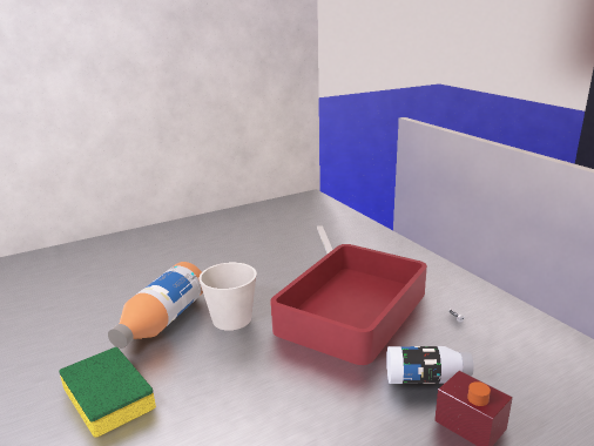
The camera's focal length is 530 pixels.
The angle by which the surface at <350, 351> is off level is 90°.
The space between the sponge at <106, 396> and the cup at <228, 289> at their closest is 13.2 cm.
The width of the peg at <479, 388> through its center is 2.2 cm.
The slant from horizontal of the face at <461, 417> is 90°.
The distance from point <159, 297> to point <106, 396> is 17.1 cm.
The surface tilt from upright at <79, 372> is 90°.
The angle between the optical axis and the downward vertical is 67°.
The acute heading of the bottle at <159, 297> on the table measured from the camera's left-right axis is 67°.
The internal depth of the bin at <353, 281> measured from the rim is 4.5 cm.
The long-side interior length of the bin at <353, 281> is 21.0 cm.
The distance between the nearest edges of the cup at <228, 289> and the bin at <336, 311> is 3.2 cm.
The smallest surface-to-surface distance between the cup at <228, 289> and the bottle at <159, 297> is 3.0 cm.
